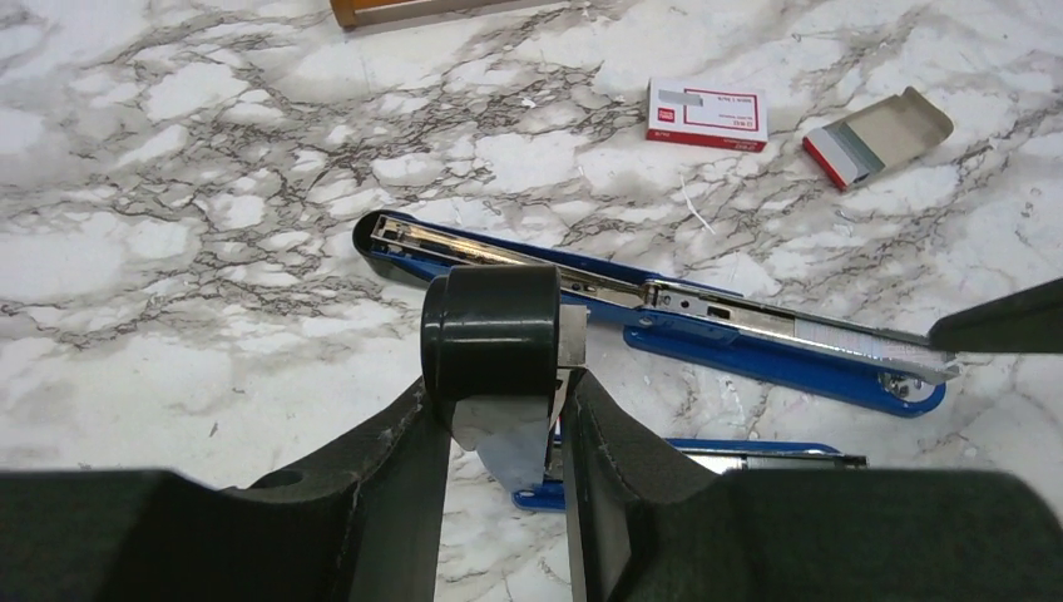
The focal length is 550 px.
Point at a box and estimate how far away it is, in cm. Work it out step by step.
Location: (702, 113)
Endpoints: (648, 107), (766, 121)
Span in pixels = sqrt((766 - 648)**2 + (121 - 107)**2) = 119 px
Physical span ~ 6.8 cm
Depth = focal length * physical span / span in pixels = 550 * 6.8 / 119 = 31.4 cm
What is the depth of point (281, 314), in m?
0.269
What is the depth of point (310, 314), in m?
0.270
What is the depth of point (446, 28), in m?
0.348
